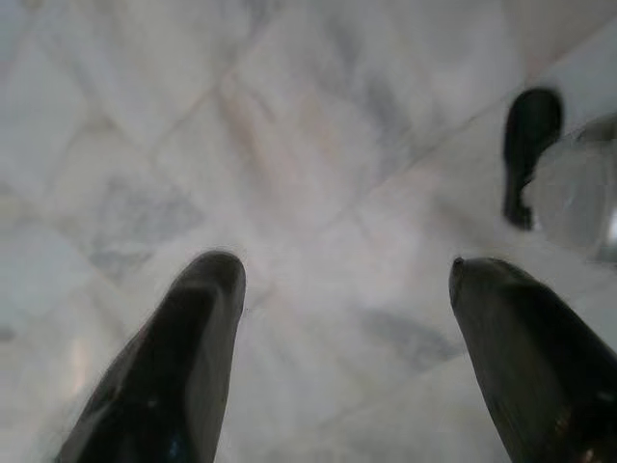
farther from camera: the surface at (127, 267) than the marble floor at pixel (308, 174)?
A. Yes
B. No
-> A
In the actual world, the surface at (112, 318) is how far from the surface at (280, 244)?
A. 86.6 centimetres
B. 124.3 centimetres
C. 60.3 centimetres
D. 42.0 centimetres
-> D
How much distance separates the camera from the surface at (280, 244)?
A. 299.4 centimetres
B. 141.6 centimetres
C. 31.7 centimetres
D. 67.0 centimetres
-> D
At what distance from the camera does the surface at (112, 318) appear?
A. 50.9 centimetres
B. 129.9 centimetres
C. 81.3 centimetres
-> C
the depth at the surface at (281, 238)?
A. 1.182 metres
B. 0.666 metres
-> B
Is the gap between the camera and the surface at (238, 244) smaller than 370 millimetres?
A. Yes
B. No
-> B
